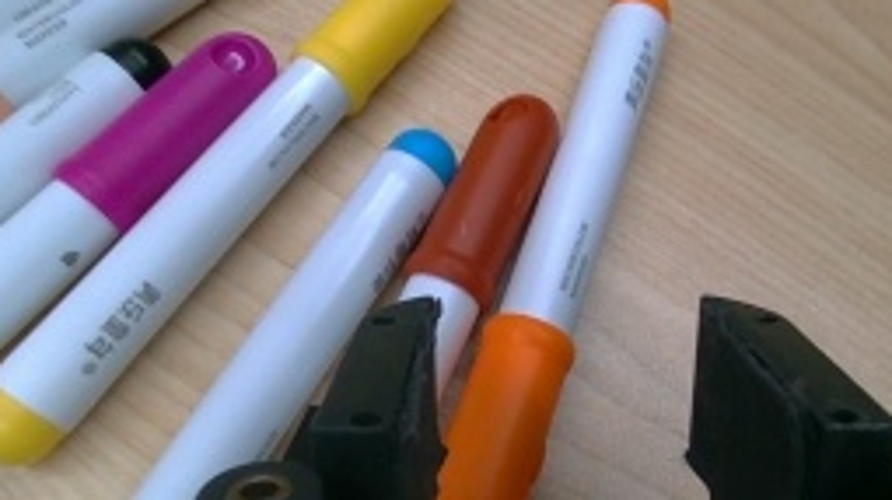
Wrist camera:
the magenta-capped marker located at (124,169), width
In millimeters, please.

15 millimeters.

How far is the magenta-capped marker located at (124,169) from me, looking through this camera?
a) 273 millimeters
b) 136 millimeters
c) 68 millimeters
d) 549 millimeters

b

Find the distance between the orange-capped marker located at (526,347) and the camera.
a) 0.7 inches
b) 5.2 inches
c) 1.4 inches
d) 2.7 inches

b

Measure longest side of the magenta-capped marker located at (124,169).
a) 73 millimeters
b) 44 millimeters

b

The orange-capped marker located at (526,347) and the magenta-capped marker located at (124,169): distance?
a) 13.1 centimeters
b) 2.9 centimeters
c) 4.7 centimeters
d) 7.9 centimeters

d

